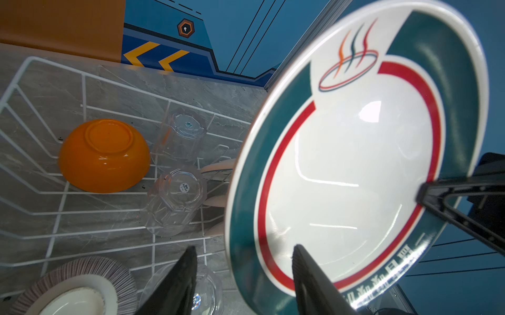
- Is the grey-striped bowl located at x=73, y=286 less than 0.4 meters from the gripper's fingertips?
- yep
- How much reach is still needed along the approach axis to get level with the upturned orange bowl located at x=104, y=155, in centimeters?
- Roughly 15.7 centimeters ahead of the tips.
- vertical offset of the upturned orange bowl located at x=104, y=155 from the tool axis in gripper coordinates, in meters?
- It's 0.023 meters down.
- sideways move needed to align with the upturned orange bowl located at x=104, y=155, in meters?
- I'd say 0.192 meters left.
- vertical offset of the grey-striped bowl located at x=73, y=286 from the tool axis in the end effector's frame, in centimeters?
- The gripper should go 9.7 centimeters down.
